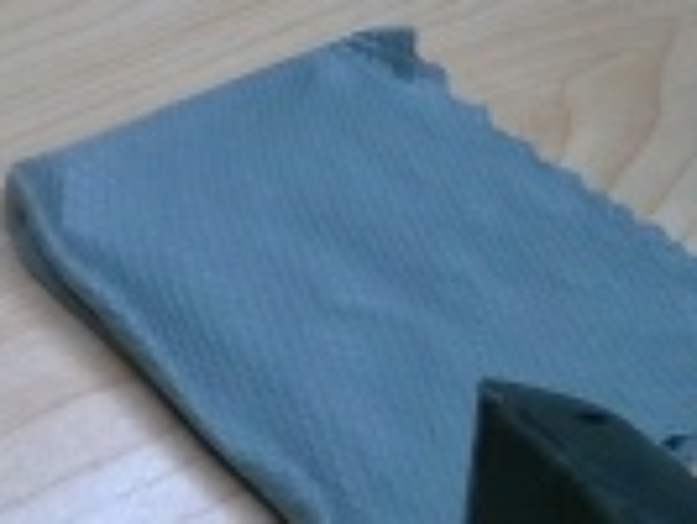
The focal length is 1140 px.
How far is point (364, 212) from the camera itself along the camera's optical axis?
249 mm

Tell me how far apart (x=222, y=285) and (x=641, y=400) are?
0.081 m

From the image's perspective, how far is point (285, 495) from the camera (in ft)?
0.598

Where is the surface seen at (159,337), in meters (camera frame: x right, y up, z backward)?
(-0.034, -0.013, -0.201)

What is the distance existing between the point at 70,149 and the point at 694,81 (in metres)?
0.177

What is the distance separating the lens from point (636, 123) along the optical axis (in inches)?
12.10

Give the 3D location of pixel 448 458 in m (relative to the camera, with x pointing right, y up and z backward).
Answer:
(0.016, -0.034, -0.202)

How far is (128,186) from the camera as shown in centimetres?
22.7

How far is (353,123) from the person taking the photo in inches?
10.71

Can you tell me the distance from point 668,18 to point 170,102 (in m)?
0.162

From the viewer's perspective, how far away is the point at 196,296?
0.701 feet

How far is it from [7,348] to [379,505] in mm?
69

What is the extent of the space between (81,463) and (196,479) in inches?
0.75

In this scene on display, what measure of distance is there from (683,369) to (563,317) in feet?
0.079

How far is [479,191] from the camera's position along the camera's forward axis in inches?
10.45

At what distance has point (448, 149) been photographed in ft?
0.904

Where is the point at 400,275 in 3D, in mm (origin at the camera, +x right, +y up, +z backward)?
(9, -3, -234)

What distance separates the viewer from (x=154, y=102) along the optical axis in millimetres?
256
